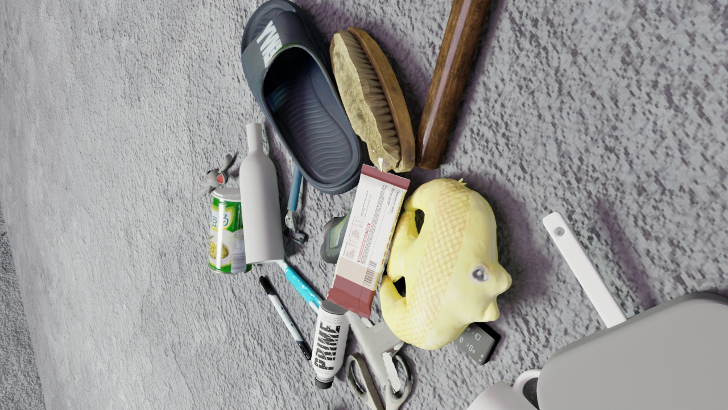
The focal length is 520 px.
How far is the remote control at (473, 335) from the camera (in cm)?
54.4
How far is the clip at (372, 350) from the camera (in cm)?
59.3
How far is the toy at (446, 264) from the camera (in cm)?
50.0
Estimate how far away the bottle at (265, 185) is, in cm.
73.0
